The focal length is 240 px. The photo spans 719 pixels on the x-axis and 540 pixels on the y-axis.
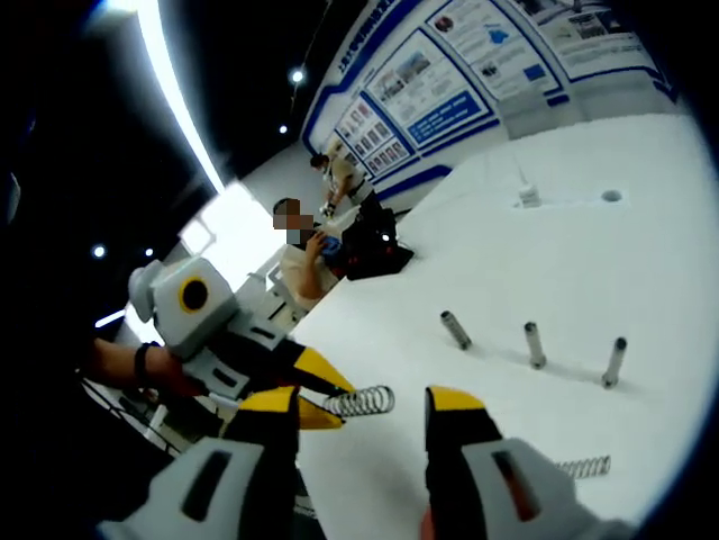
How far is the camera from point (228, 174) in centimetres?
369.7

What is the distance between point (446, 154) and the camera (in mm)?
2251

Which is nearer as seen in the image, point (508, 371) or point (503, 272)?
point (508, 371)

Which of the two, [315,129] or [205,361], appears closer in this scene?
[205,361]

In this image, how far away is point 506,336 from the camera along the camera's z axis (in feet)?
0.72

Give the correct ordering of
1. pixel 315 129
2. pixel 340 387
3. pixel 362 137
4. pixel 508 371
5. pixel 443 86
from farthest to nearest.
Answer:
pixel 315 129, pixel 362 137, pixel 443 86, pixel 508 371, pixel 340 387

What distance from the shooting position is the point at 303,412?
0.12 meters

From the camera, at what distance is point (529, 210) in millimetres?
343

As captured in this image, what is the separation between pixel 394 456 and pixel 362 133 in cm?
351.2

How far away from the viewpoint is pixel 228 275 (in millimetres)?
3881

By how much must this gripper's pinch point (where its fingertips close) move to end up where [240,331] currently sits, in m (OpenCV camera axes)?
(-0.104, -0.019, 0.046)

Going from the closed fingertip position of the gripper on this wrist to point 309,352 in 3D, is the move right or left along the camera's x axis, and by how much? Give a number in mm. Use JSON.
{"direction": "left", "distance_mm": 41}

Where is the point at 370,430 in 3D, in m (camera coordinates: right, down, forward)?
(0.008, 0.179, 0.239)

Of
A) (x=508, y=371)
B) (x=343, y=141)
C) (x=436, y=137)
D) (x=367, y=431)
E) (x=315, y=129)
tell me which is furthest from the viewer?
(x=315, y=129)

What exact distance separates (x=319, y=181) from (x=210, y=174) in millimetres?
2229

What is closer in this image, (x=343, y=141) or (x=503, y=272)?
(x=503, y=272)

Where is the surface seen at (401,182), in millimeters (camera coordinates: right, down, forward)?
(556, -1395, 3195)

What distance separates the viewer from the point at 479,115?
1575mm

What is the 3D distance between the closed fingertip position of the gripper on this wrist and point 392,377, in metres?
0.18

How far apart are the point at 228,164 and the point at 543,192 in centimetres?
490.7

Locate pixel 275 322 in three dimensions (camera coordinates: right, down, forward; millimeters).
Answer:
(-1562, 772, 3970)

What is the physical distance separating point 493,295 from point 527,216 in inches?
7.44

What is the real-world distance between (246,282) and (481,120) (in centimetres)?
434.4

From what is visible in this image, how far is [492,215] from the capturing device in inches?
16.65

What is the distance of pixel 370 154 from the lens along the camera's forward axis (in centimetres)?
315.1

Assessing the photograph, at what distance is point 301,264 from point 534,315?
990mm

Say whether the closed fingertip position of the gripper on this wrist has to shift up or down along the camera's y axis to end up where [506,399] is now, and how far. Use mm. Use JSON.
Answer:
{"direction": "down", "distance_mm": 48}
